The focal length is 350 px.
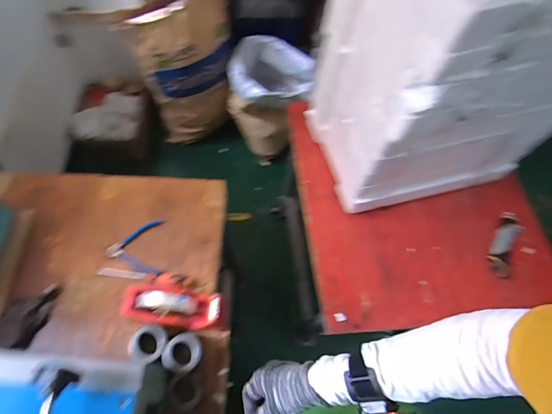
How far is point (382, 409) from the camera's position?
39.5 cm

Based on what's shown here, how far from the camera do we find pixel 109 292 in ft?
2.457

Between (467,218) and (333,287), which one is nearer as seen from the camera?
(333,287)

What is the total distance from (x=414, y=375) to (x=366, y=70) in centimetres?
44.7

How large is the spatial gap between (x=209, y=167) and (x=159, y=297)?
1145 mm

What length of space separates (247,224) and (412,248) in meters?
1.033

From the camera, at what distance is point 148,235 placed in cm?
80.8

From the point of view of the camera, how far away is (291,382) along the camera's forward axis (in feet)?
1.404

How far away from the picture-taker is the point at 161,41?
120.9cm

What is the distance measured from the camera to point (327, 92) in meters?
0.765

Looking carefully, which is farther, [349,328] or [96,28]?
[96,28]

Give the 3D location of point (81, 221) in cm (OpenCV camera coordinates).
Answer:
(-47.9, 3.5, 81.4)

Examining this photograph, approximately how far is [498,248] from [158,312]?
0.730m

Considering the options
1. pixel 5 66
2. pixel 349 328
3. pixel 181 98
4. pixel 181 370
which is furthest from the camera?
pixel 181 98

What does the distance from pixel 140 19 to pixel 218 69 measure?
33.0 cm

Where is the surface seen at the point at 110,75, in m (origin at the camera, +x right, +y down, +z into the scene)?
(-0.790, -0.626, 1.586)

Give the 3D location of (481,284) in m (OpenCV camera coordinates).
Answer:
(0.434, 0.164, 0.794)

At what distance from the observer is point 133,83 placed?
64.78 inches

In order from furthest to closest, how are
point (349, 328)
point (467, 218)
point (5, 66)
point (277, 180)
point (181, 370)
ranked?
1. point (277, 180)
2. point (5, 66)
3. point (467, 218)
4. point (349, 328)
5. point (181, 370)

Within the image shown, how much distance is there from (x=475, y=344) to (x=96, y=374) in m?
0.487

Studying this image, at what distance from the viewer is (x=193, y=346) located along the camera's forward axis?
0.653 meters

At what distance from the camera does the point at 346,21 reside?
59.5cm

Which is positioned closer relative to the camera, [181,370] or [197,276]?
[181,370]
